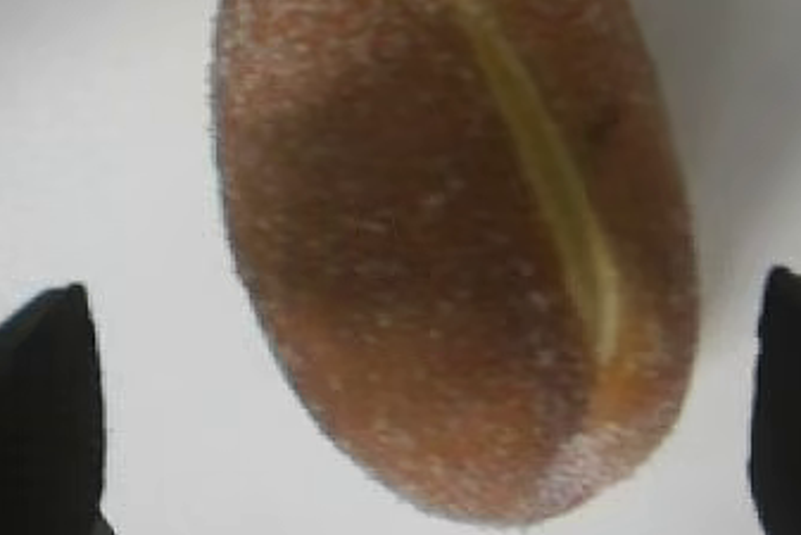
Input: Please report the up or down distance, in the wrist camera image, between the gripper's pointing line and the oval golden-brown crusty bread roll. (Unit: mm) A rough figure will do.
Output: That's 5 millimeters up, gripper frame.
Input: How far does the arm still need to advance before the fingertips are even with the oval golden-brown crusty bread roll (mm)? A rough figure will do.
Output: 21 millimeters from the fingertips.
Input: How far must the arm move sideways so the gripper is aligned with the oval golden-brown crusty bread roll (mm)? A rough figure will do.
Output: For the oval golden-brown crusty bread roll: 5 millimeters right.
